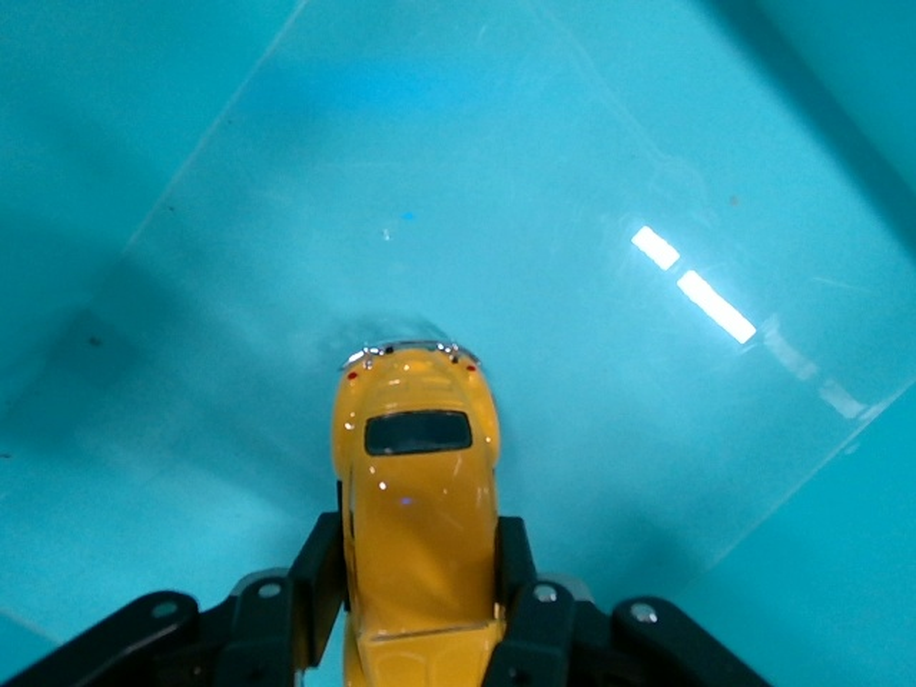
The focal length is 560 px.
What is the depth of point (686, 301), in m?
0.173
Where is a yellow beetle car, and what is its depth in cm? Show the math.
Position in the image: (415, 432)
Opposite edges: (342, 516), (497, 513)
Span in the image = √((497 - 342)² + (516 - 513)²) = 155 px
Actual span ≈ 3.9 cm
Distance from the camera = focal length × actual span / span in the image = 560 × 3.9 / 155 = 14.1 cm
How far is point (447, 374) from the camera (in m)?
0.151
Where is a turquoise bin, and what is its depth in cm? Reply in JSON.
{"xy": [647, 201], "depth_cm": 16.4}
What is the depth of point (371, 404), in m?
0.144
